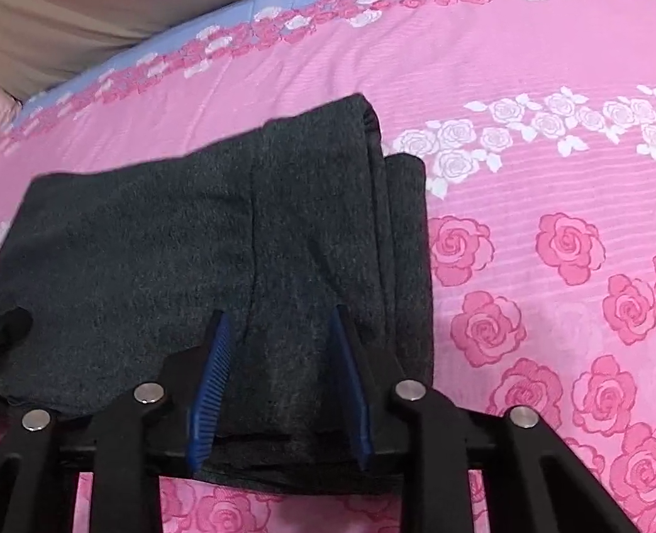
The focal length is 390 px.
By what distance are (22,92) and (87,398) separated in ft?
2.600

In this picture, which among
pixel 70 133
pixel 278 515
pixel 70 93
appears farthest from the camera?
pixel 70 93

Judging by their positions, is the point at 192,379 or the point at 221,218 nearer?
the point at 192,379

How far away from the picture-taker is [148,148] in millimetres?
292

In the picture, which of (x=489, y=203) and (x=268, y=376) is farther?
(x=489, y=203)

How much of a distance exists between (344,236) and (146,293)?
0.342ft

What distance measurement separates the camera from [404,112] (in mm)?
230

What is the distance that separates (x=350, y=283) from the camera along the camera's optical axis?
14.5cm

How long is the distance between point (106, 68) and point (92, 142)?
254mm

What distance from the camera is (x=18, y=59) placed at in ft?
1.574

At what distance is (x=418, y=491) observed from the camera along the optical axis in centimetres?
5.7

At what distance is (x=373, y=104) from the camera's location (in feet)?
0.791

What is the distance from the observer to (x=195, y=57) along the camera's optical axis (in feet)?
1.253

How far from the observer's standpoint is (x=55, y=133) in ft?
1.309

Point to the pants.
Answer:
[170, 251]

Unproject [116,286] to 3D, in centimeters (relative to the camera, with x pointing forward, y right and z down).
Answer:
(18.8, -11.3, 1.3)

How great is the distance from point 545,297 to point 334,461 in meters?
0.103

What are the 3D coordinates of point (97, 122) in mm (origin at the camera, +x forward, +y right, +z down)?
(365, -260, -161)
